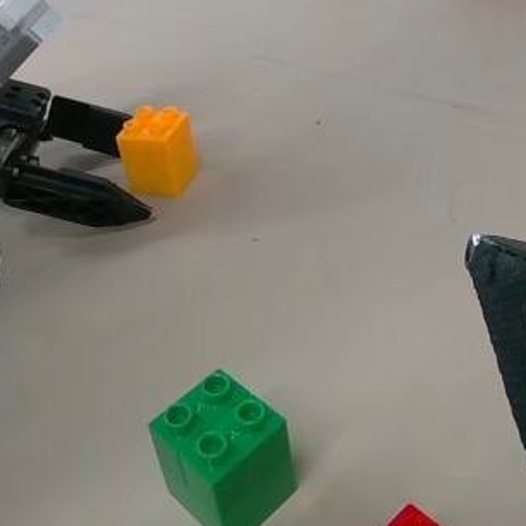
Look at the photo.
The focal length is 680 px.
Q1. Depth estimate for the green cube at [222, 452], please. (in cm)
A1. 19 cm

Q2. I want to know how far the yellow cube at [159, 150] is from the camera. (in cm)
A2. 35 cm

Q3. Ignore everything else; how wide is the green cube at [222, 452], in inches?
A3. 2 in

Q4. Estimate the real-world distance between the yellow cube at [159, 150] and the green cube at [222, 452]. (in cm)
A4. 19 cm

